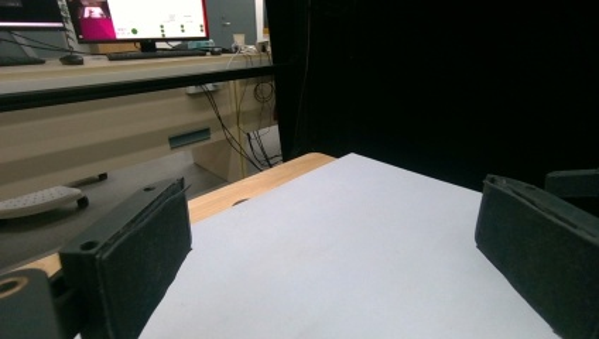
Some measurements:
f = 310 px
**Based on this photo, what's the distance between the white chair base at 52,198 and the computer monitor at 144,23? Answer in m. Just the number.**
0.963

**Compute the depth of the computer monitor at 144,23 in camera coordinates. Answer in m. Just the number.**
1.464

